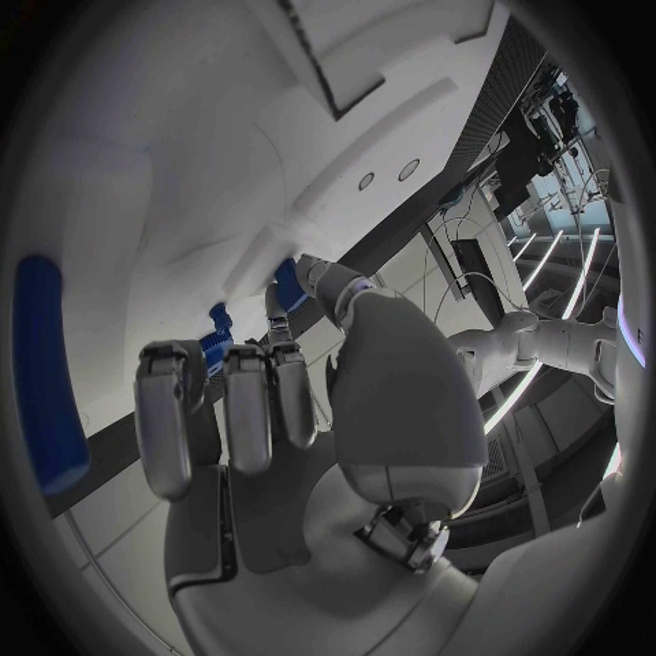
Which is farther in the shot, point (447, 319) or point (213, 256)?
point (447, 319)

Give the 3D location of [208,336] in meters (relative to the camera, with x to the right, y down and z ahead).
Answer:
(-0.106, 0.007, 0.151)

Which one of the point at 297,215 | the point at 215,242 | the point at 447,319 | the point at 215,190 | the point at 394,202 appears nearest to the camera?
the point at 215,190

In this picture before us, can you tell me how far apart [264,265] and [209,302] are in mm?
45

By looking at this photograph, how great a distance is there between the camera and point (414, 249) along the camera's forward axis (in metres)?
1.203

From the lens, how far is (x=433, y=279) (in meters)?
1.204

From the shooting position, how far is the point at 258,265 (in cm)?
11.2

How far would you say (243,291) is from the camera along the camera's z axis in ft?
0.405

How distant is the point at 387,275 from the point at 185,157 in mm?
1422

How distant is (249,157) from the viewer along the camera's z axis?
0.054 metres

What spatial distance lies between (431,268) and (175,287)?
1449 mm

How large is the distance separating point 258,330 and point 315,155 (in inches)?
8.85

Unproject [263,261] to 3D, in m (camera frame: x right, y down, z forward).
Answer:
(-0.039, -0.034, 0.113)

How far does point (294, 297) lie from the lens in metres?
0.137

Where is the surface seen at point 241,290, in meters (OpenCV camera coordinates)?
(-0.057, -0.021, 0.120)

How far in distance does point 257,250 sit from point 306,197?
0.125 feet

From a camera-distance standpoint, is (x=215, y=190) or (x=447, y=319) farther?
(x=447, y=319)

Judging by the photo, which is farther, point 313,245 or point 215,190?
point 313,245

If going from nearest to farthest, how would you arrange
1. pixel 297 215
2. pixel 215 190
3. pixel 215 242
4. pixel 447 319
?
pixel 215 190 → pixel 215 242 → pixel 297 215 → pixel 447 319

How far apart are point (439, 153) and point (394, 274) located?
127.0cm

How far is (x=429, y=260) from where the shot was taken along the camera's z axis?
1.165m

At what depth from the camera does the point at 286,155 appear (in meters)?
0.064

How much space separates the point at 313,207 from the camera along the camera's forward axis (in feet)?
0.318
